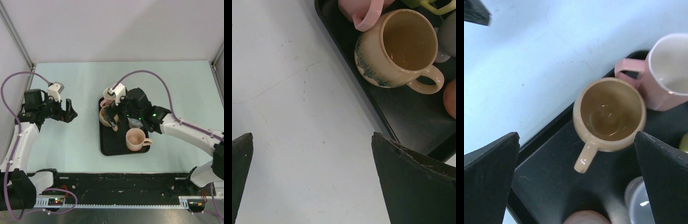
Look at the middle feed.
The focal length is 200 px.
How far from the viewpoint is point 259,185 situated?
0.27 m

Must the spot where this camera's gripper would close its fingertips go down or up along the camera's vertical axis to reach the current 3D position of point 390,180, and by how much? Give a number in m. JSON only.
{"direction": "down", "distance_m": 0.020}

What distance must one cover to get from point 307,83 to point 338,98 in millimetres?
56

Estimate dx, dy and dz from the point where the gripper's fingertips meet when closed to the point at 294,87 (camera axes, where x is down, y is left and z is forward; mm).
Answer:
(-56, 51, 150)

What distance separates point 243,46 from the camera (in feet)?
0.90

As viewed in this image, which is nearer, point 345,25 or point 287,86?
point 287,86

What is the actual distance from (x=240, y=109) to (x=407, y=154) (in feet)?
0.79

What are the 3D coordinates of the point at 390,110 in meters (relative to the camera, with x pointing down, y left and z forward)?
(-0.002, -0.077, 0.351)

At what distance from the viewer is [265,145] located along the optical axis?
27.6cm

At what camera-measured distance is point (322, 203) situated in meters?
0.30

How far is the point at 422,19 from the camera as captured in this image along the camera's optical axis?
0.28 meters

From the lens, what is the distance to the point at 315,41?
12.39 inches

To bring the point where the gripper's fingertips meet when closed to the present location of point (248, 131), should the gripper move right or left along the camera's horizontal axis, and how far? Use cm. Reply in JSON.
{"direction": "left", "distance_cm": 11.2}

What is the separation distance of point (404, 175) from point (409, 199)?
0.035 ft

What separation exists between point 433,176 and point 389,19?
25.3 centimetres

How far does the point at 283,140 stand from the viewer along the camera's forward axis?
28.5 cm

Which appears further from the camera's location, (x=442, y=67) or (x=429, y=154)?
(x=442, y=67)

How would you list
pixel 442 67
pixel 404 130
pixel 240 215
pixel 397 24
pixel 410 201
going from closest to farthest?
pixel 410 201, pixel 240 215, pixel 397 24, pixel 404 130, pixel 442 67

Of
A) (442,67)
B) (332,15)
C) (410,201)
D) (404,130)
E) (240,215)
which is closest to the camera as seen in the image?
(410,201)

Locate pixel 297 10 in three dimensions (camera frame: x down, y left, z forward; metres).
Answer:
(-0.160, 0.073, 0.308)

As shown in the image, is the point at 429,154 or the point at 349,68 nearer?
the point at 349,68

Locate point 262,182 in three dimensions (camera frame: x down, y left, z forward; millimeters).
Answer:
(101, 115, 271)

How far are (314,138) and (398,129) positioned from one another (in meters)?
0.14

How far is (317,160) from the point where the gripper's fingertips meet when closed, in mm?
164

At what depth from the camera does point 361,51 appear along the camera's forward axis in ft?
0.92

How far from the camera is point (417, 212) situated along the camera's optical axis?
90 millimetres

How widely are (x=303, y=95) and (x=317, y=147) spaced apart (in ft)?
0.27
